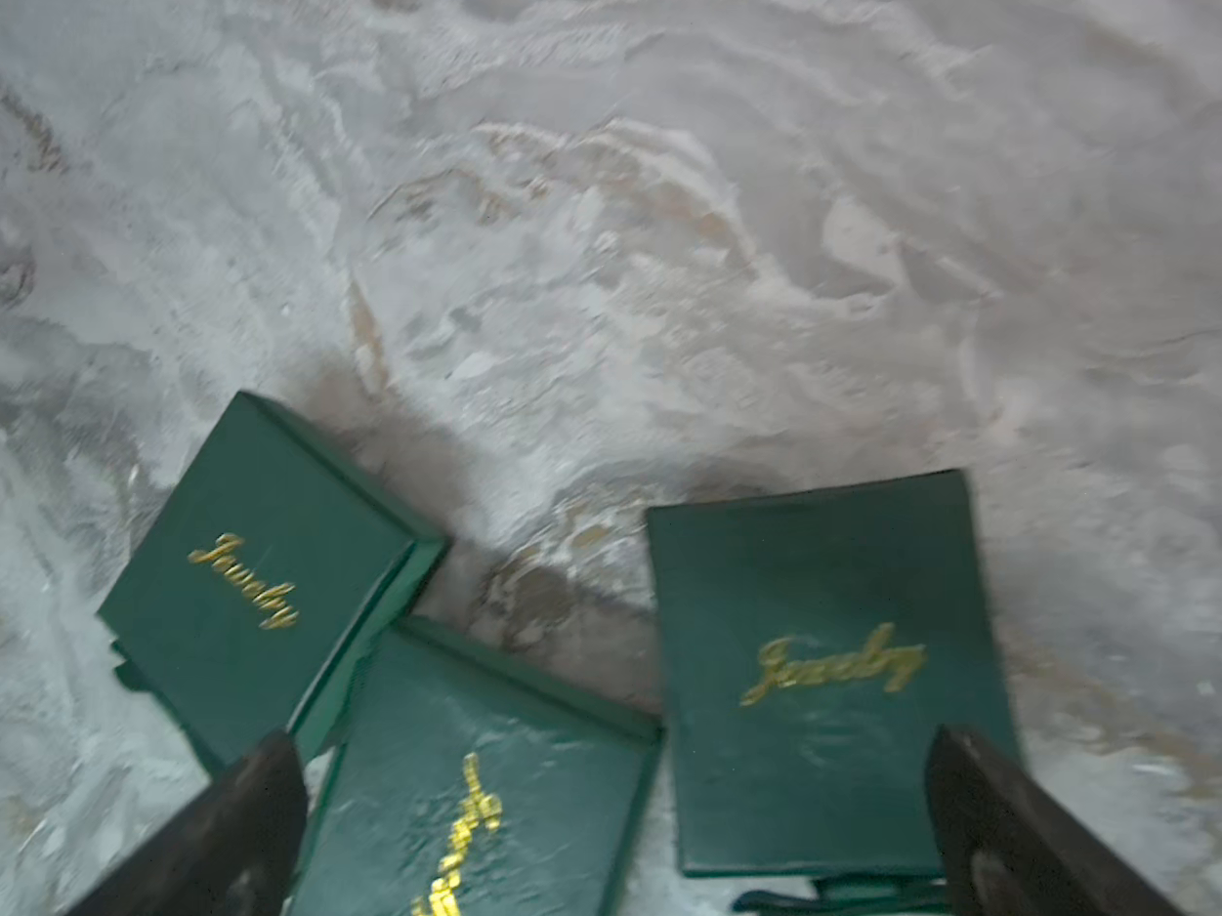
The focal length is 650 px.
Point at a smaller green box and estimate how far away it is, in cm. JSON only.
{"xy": [282, 560], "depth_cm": 20.8}
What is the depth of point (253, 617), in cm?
20.6
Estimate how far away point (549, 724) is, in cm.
18.5
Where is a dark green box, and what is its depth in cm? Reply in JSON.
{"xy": [444, 702], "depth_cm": 19.2}
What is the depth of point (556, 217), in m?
0.254
